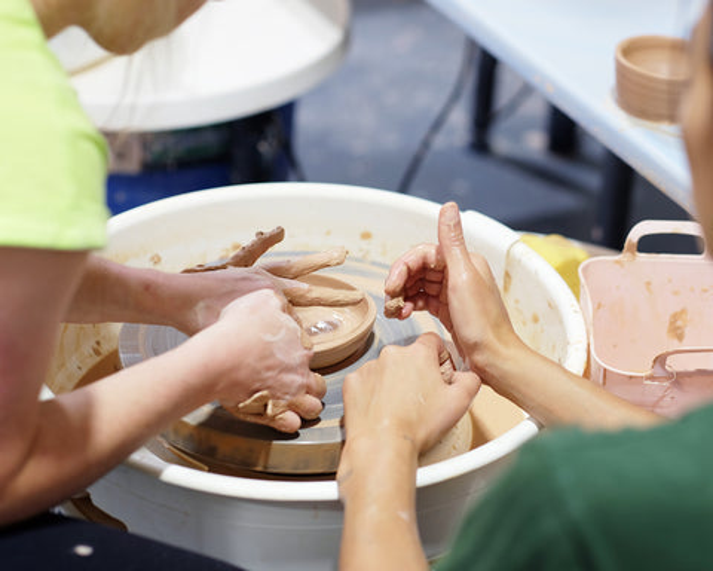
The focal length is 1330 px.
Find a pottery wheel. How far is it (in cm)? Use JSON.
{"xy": [265, 440], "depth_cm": 139.6}
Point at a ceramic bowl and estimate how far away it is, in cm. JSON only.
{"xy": [652, 76], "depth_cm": 167.7}
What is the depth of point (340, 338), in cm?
147.1
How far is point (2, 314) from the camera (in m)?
1.13
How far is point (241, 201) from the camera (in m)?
1.69
